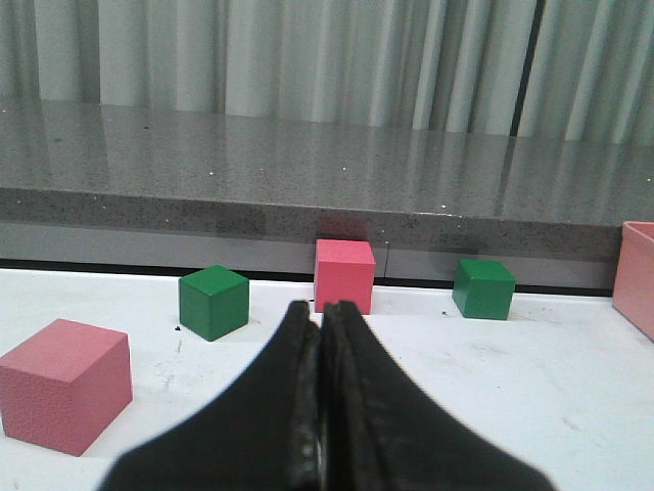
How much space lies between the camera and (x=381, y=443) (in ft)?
0.209

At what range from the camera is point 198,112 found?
1154 millimetres

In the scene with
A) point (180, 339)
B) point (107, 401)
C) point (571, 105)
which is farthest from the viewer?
point (571, 105)

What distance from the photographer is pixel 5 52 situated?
1.080 meters

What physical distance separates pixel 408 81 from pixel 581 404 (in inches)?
35.13

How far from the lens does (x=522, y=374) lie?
455mm

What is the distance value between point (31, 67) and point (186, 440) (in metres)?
1.285

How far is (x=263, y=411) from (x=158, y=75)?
1184 millimetres

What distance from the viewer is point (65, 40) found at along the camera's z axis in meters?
1.076

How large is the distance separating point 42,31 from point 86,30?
85mm

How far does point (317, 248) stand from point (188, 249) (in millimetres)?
155

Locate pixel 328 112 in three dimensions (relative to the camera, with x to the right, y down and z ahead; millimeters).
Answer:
(2, -257, 1167)

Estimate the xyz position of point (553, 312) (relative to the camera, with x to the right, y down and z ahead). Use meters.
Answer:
(0.256, 0.102, 0.572)

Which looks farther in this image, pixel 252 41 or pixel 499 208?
pixel 252 41

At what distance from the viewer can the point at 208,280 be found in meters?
0.472

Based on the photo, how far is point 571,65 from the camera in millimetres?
1166

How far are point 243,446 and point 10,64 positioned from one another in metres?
1.288

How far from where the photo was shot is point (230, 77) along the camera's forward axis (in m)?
1.145

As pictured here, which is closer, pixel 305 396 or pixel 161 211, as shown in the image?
pixel 305 396

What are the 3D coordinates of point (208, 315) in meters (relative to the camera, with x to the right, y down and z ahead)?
(-0.107, 0.084, 0.454)

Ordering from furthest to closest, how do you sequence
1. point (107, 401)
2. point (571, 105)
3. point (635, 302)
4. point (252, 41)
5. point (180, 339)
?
point (571, 105)
point (252, 41)
point (635, 302)
point (180, 339)
point (107, 401)

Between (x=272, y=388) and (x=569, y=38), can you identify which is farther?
(x=569, y=38)

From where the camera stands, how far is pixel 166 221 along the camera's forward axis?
0.564m
